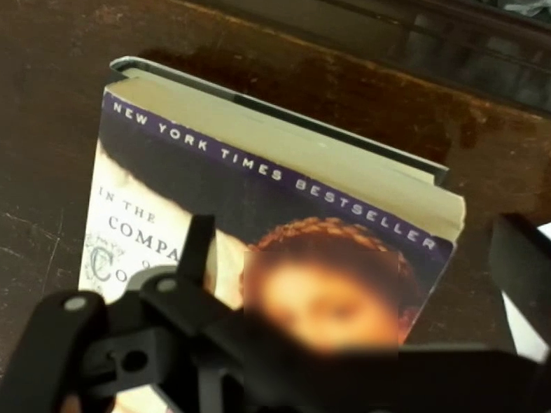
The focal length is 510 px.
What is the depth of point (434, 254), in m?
0.159
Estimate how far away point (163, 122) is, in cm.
18.0
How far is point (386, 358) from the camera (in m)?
0.094
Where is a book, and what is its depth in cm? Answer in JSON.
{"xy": [332, 208], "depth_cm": 16.8}
